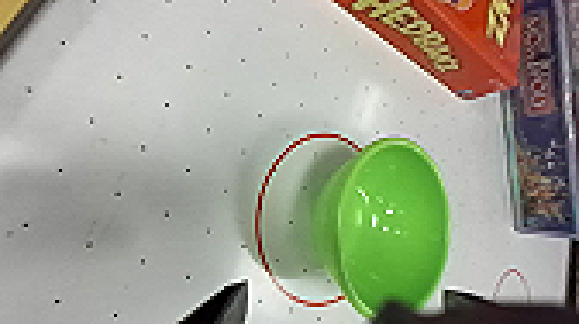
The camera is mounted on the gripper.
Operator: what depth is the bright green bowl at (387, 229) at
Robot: It's roughly 24.0 centimeters from the lens.
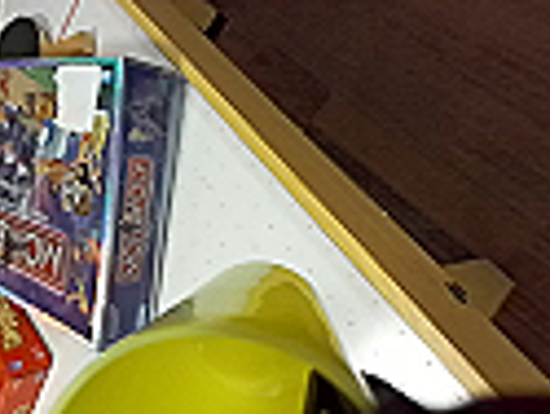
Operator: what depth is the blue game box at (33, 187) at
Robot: It's roughly 42.7 centimeters from the lens.
